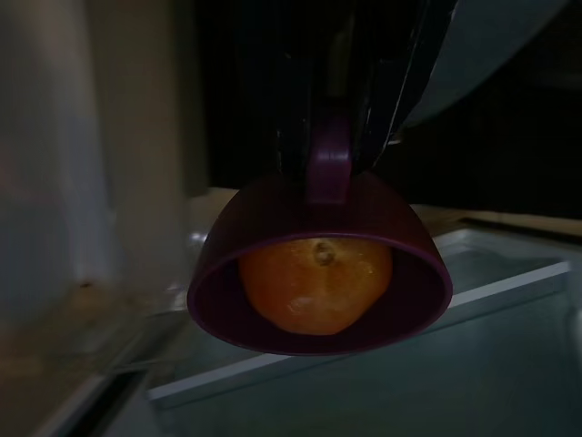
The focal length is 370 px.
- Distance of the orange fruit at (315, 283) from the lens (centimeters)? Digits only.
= 10.9
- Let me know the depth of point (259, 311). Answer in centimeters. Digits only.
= 12.0
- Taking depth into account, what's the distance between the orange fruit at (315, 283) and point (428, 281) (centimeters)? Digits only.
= 3.9
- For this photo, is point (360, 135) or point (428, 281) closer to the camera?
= point (360, 135)
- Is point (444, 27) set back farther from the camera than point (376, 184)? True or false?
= False
